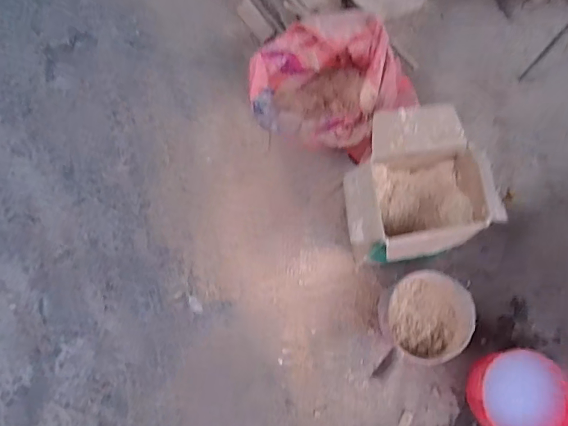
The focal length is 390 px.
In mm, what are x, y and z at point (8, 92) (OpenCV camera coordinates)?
(-925, -404, 1342)

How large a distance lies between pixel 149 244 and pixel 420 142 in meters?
0.77

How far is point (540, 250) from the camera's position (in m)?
1.16

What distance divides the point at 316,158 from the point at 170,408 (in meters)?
0.78

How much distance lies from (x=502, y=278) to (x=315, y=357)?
1.925 ft

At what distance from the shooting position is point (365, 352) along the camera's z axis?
40.17 inches

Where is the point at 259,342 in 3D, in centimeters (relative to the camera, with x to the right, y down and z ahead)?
(-6.4, 33.6, 102.6)

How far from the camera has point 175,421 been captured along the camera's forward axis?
95.9 cm

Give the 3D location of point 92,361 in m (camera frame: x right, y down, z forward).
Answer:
(-0.488, 0.381, 1.016)

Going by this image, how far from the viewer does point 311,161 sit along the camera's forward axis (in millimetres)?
1195

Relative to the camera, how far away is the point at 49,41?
1.41m

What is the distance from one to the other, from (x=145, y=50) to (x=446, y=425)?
1477 mm

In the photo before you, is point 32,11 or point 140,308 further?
point 32,11

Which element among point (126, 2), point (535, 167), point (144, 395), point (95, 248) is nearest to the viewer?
point (144, 395)

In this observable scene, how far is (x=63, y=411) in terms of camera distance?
969mm

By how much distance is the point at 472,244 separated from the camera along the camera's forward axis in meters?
1.16

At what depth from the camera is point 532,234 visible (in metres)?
1.19

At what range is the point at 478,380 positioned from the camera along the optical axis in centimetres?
93.6

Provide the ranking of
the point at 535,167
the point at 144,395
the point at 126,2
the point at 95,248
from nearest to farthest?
the point at 144,395, the point at 95,248, the point at 535,167, the point at 126,2

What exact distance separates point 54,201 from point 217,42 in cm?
76.1

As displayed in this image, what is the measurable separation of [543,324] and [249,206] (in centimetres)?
88.3

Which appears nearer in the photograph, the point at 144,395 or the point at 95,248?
the point at 144,395

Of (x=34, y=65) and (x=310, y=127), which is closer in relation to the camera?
(x=310, y=127)
